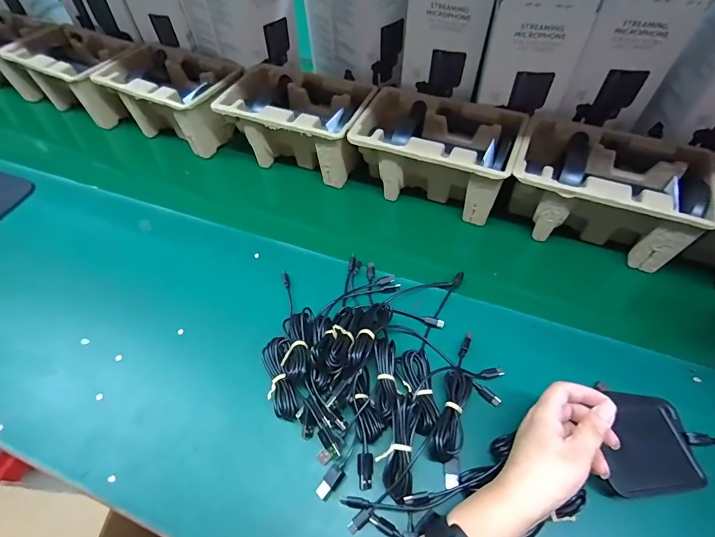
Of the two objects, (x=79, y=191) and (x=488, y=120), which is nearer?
(x=488, y=120)

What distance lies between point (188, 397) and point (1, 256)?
1.245ft

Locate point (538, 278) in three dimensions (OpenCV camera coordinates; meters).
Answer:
(0.278, 0.015, 0.599)

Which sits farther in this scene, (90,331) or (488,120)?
(488,120)

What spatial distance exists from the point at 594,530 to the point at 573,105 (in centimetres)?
52.6

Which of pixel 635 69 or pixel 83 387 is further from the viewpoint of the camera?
pixel 635 69

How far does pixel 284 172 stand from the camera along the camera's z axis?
687mm

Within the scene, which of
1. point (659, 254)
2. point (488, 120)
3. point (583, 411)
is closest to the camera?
point (583, 411)

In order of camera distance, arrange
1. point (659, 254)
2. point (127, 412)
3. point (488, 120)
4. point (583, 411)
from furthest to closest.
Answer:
1. point (488, 120)
2. point (659, 254)
3. point (127, 412)
4. point (583, 411)

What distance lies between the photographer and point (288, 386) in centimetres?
41.3

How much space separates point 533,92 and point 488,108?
6.1 centimetres

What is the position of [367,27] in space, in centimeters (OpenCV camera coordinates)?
(1.5, -38.2, 61.8)

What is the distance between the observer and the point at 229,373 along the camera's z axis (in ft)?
1.471

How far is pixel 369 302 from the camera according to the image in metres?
0.493

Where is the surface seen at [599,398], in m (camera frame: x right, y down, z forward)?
(0.213, 0.114, 0.343)

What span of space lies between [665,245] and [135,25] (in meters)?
0.930

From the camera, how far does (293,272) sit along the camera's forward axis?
1.726ft

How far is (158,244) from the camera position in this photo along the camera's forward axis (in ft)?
1.868

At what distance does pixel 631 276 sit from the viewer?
53.1 cm

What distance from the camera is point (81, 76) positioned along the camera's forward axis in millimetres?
666

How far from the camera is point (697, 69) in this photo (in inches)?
19.45

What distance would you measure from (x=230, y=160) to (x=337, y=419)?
0.515 metres

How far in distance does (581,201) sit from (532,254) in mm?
124
